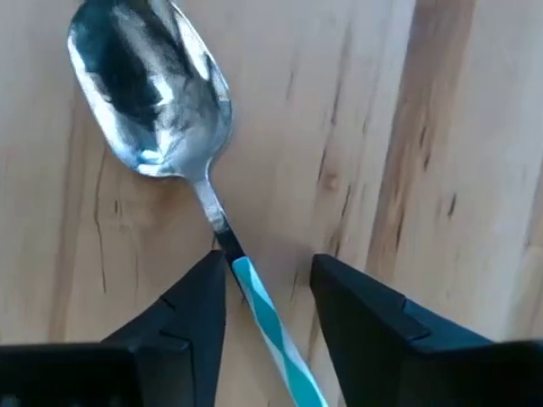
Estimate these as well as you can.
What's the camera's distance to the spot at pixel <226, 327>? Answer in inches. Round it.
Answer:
Roughly 4 inches.
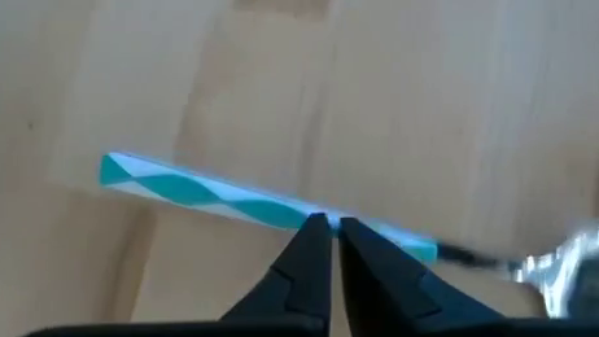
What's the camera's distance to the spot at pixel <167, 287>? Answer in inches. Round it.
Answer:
Roughly 5 inches.
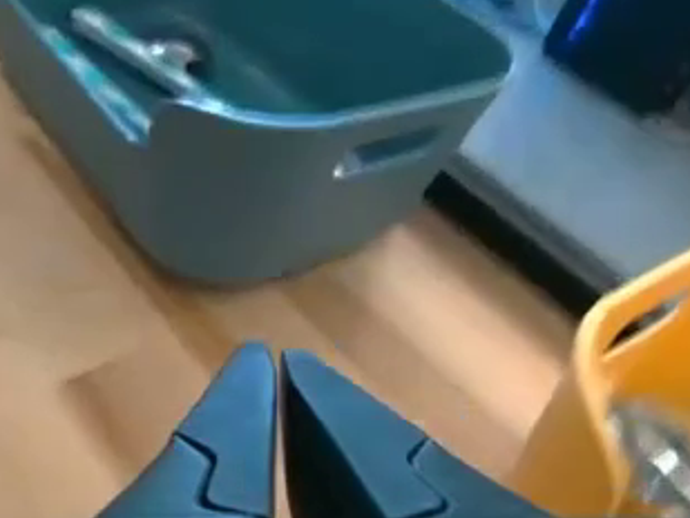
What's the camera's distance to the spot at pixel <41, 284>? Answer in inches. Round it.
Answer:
Roughly 9 inches.
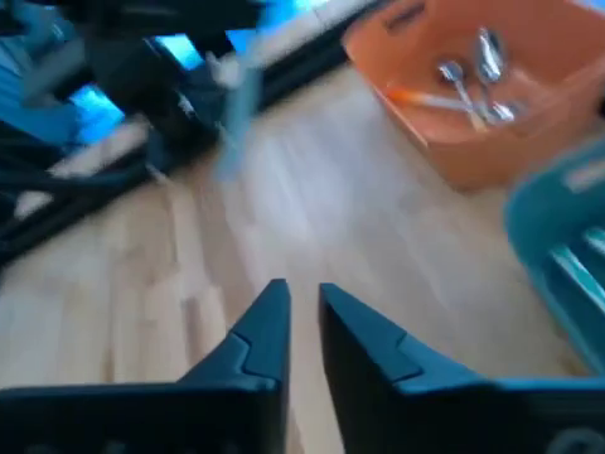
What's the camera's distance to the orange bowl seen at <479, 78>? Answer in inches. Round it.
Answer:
Roughly 16 inches.
